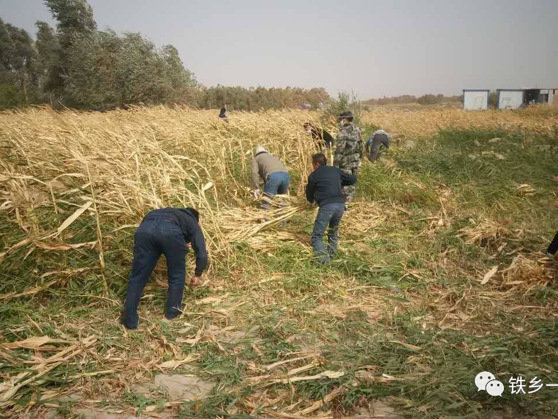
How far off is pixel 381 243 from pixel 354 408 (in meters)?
3.26

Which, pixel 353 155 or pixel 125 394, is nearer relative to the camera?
pixel 125 394

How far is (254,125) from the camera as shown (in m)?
10.1

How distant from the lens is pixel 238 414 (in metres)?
2.53

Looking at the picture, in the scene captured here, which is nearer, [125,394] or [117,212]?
[125,394]

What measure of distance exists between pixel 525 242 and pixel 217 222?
4181 millimetres

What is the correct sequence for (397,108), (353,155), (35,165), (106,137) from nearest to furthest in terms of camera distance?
(35,165) → (106,137) → (353,155) → (397,108)

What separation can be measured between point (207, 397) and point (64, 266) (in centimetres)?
233

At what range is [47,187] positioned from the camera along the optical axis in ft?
15.2

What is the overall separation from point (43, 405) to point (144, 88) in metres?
22.1

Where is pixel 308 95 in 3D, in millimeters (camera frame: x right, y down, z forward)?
(2211, -8631, 29032)

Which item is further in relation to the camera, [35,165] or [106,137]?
[106,137]

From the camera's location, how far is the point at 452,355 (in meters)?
3.12

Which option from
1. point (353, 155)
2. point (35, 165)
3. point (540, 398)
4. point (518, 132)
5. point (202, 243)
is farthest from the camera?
point (518, 132)

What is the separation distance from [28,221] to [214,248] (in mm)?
2169

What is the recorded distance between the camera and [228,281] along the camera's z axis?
4539 mm

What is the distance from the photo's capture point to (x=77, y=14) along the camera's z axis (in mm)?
25809

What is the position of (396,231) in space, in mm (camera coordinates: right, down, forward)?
(1824, 351, 6124)

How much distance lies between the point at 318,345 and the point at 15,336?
2677mm

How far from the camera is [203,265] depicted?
3.86 m

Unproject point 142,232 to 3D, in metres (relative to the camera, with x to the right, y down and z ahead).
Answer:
(-1.27, 0.21, 3.46)

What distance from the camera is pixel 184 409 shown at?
258 centimetres

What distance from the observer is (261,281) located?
176 inches
